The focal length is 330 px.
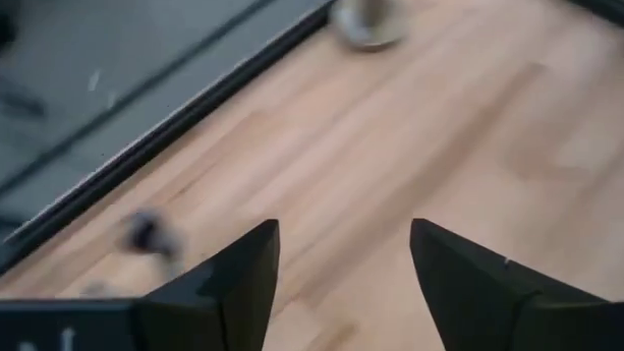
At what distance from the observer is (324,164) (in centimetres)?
38.8

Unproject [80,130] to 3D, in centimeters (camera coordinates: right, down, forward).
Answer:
(-102.5, -19.9, 147.2)

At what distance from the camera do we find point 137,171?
0.40m

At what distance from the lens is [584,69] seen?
0.40m

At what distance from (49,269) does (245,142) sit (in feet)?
0.85

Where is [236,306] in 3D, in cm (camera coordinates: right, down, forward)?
(-1.5, 2.6, 6.6)

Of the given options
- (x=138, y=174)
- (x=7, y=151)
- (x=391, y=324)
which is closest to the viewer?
(x=391, y=324)

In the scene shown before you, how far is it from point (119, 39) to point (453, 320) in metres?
1.99

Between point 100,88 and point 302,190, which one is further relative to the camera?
point 100,88

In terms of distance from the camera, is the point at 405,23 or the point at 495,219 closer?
the point at 495,219

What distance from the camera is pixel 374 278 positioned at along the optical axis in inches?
13.25

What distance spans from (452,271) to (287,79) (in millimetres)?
394

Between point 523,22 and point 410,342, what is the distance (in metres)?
0.43

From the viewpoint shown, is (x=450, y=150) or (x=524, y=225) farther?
(x=450, y=150)

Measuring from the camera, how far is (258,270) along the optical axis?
8.0 centimetres

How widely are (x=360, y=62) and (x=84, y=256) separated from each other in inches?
15.95

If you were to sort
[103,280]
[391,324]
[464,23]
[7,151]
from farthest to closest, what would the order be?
[7,151], [464,23], [103,280], [391,324]

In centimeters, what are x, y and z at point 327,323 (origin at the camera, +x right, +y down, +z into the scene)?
(1.5, 14.7, 32.5)

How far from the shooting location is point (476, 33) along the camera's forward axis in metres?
0.44

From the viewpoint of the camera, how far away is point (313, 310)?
0.33 meters

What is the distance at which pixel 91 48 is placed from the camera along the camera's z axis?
1636 millimetres

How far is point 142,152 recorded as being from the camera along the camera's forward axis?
40.2cm

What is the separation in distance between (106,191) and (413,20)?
453mm
